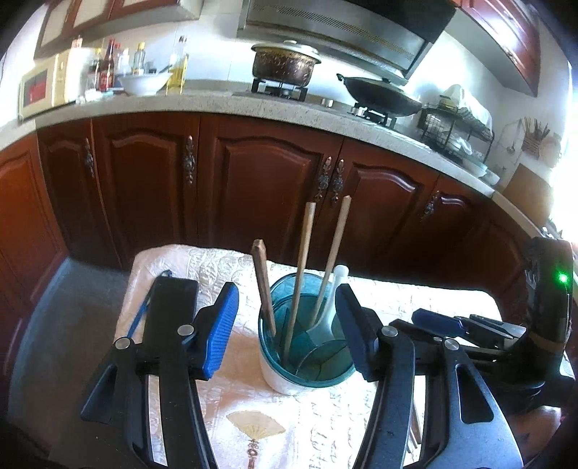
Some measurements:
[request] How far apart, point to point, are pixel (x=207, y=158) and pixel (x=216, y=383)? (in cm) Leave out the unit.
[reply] 53.0
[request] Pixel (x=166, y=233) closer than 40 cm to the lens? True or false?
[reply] false
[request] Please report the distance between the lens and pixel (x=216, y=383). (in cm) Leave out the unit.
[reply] 23.0
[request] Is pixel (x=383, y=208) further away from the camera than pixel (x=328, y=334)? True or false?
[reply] true
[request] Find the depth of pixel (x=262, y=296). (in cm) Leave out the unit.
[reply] 17.9
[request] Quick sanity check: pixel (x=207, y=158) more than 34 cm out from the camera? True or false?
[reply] true
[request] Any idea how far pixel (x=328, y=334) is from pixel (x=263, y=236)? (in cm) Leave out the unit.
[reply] 53.5
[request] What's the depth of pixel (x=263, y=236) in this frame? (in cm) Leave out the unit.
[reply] 73.9
